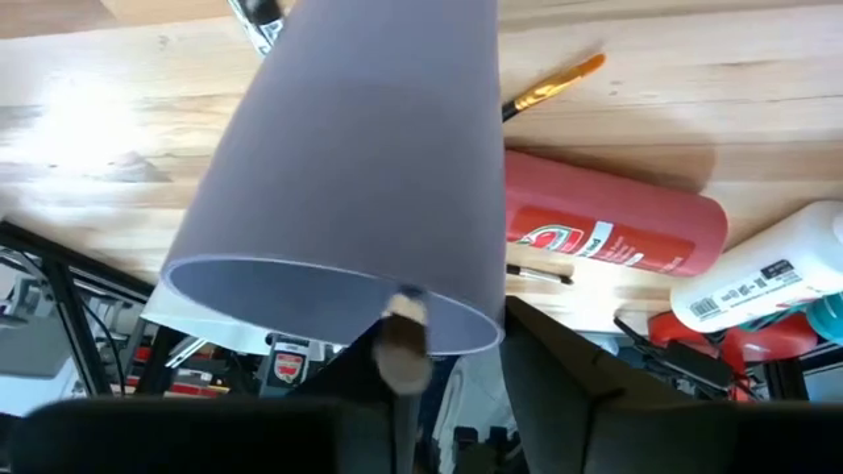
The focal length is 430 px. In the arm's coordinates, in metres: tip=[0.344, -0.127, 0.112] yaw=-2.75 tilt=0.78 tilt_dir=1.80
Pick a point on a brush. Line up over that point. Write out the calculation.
Brush: pixel (399, 345)
Where the gripper would land: (463, 312)
Error right in the picture: about -0.011 m
Error up in the picture: about 0.031 m (as if seen from straight overhead; perspective puts the point's pixel below the landing spot)
Picture right, in the arm's axes = (cos(yaw), sin(yaw)) = (cos(-2.75), sin(-2.75)) = (-0.924, -0.382)
Picture up, in the arm's axes = (-sin(yaw), cos(yaw)) = (0.382, -0.924)
Move = error right * picture right + error up * picture up = -0.011 * (-0.924, -0.382) + 0.031 * (0.382, -0.924) = (0.022, -0.024) m
Goal = tip + move = (0.344, -0.127) + (0.022, -0.024) = (0.366, -0.151) m
Distance to move = sqrt(0.022^2 + (-0.024)^2) = 0.033 m
Lined up already (within 0.02 m)? 0.033 >= 0.02, so no
